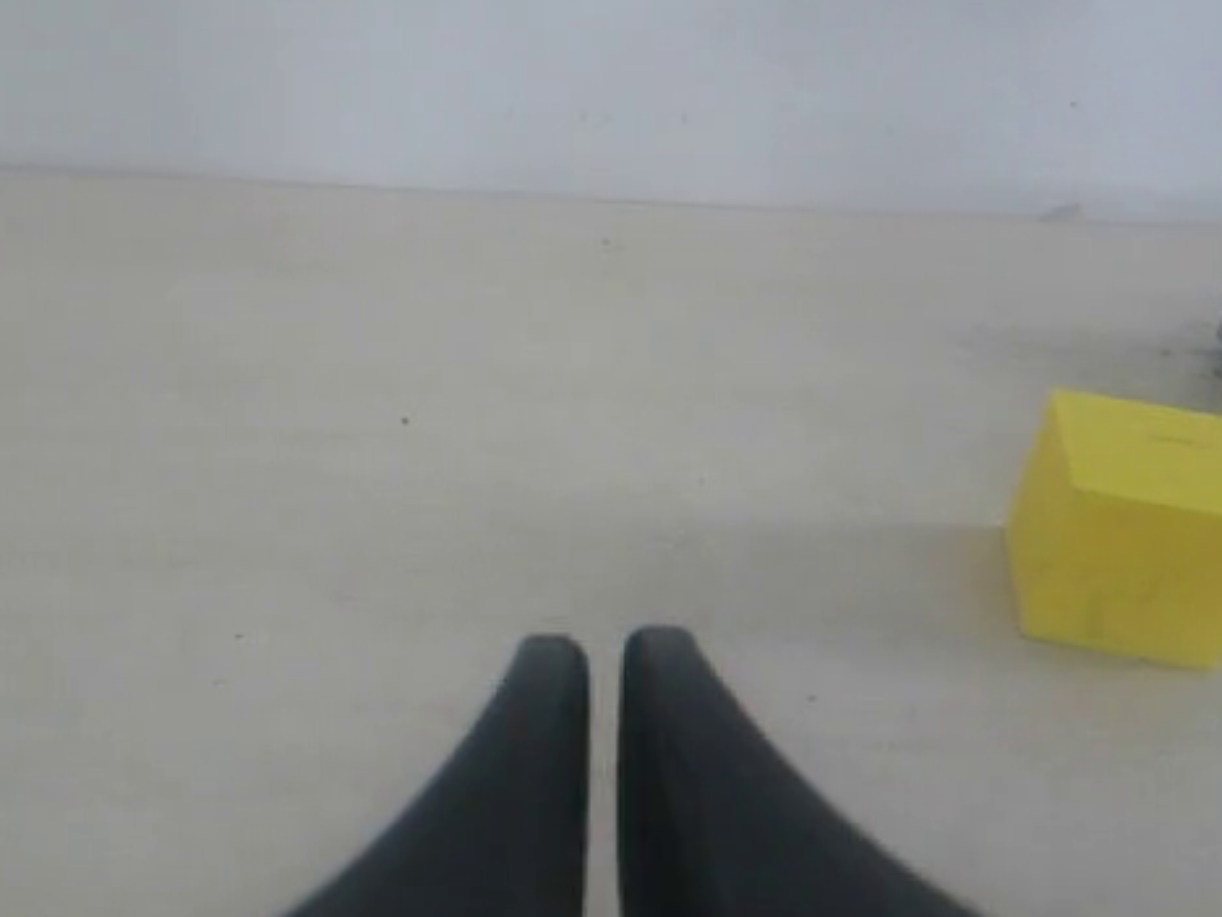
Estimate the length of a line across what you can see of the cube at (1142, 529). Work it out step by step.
Physical size ≈ 8.4 cm
Endpoints: (1118, 653), (1167, 407)
Size in the image = √((1167 − 1118)² + (653 − 407)²) = 251 px
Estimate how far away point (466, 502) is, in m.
0.445
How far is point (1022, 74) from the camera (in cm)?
68.5
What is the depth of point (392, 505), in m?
0.439
